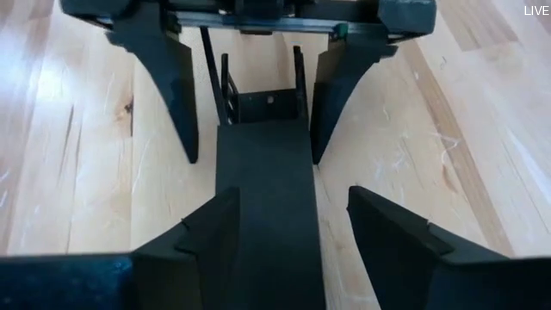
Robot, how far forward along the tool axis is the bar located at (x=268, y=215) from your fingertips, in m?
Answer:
0.019 m
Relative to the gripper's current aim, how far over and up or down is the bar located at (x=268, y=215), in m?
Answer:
0.013 m to the left, 0.018 m down
